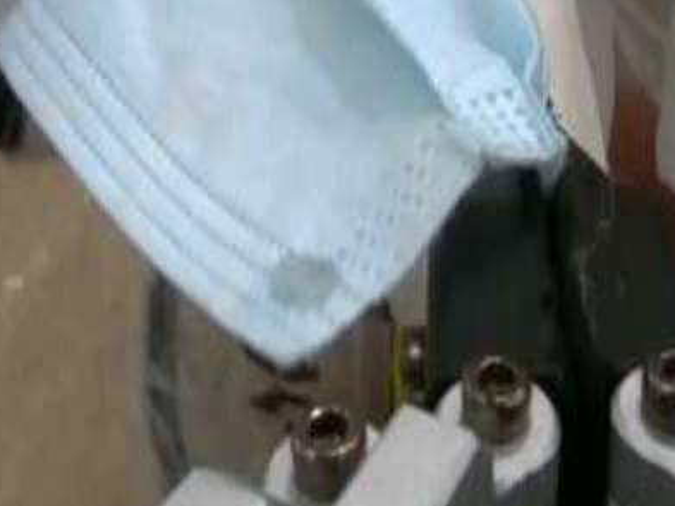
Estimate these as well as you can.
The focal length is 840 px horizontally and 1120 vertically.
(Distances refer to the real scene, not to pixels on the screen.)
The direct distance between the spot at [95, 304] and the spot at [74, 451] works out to 0.119 meters.
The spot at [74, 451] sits 0.715 meters from the camera.
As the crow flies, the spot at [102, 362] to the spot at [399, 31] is 0.677 meters.
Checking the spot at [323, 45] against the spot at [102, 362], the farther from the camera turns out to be the spot at [102, 362].
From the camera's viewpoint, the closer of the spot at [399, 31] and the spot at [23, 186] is the spot at [399, 31].
